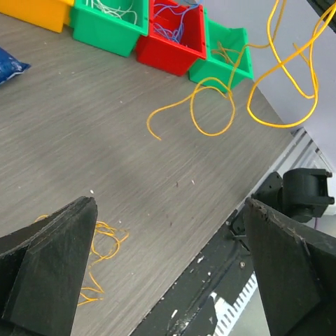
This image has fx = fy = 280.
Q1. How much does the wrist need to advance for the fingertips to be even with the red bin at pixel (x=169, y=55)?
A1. 0.413 meters

